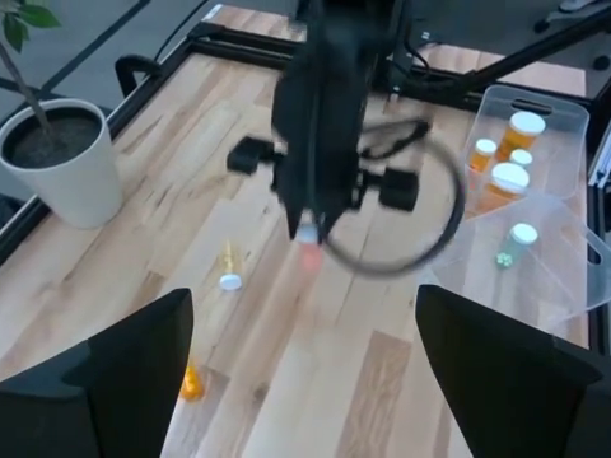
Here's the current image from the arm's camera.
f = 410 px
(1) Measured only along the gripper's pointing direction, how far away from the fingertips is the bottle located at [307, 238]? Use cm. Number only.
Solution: 33.8
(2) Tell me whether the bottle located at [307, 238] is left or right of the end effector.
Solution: right
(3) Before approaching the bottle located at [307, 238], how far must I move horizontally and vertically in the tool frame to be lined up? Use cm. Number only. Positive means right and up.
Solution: 3.6, -10.9
